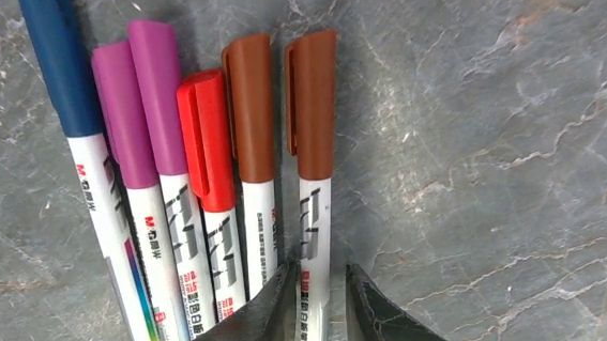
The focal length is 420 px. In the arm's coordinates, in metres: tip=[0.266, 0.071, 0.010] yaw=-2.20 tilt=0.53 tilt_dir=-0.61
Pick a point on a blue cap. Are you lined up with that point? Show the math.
Blue cap: at (48, 11)
Spot straight below the gripper: (320, 278)
Offset right in the picture ≈ -0.071 m
Offset up in the picture ≈ 0.083 m
Picture right, in the arm's axes = (cos(yaw), sin(yaw)) = (cos(-2.20), sin(-2.20)) = (-0.589, -0.808)
Picture up, in the arm's axes = (-sin(yaw), cos(yaw)) = (0.808, -0.589)
Move = offset right × picture right + offset up × picture up = -0.071 × (-0.589, -0.808) + 0.083 × (0.808, -0.589) = (0.109, 0.008) m
New position = tip + move = (0.266, 0.071) + (0.109, 0.008) = (0.375, 0.079) m
Distance to move = √(0.109² + 0.008²) = 0.109 m
Lined up (within 0.02 m)? 0.109 ≥ 0.02, so no
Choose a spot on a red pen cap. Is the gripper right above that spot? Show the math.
Red pen cap: at (200, 95)
Spot straight below the gripper: (320, 278)
Offset right in the picture ≈ -0.032 m
Offset up in the picture ≈ 0.063 m
Picture right, in the arm's axes = (cos(yaw), sin(yaw)) = (cos(-2.20), sin(-2.20)) = (-0.589, -0.808)
Picture up, in the arm's axes = (-sin(yaw), cos(yaw)) = (0.808, -0.589)
Move = offset right × picture right + offset up × picture up = -0.032 × (-0.589, -0.808) + 0.063 × (0.808, -0.589) = (0.070, -0.011) m
New position = tip + move = (0.266, 0.071) + (0.070, -0.011) = (0.336, 0.060) m
Distance to move = √(0.070² + (-0.011)²) = 0.071 m
Lined up (within 0.02 m)? 0.071 ≥ 0.02, so no
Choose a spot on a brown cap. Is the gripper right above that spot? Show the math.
Brown cap: at (309, 56)
Spot straight below the gripper: (320, 278)
Offset right in the picture ≈ -0.002 m
Offset up in the picture ≈ 0.073 m
Picture right, in the arm's axes = (cos(yaw), sin(yaw)) = (cos(-2.20), sin(-2.20)) = (-0.589, -0.808)
Picture up, in the arm's axes = (-sin(yaw), cos(yaw)) = (0.808, -0.589)
Move = offset right × picture right + offset up × picture up = -0.002 × (-0.589, -0.808) + 0.073 × (0.808, -0.589) = (0.060, -0.041) m
New position = tip + move = (0.266, 0.071) + (0.060, -0.041) = (0.326, 0.030) m
Distance to move = √(0.060² + (-0.041)²) = 0.073 m
Lined up (within 0.02 m)? 0.073 ≥ 0.02, so no
